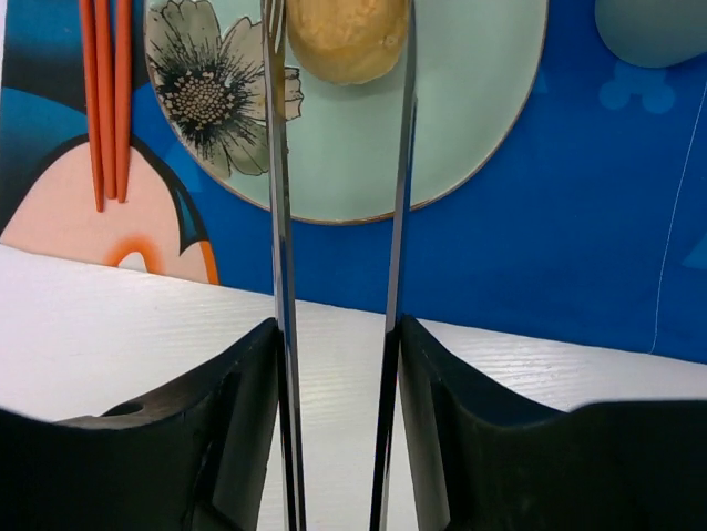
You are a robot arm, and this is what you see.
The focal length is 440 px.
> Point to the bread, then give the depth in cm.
x=345, y=39, 18cm
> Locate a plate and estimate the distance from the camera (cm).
x=464, y=111, 22cm
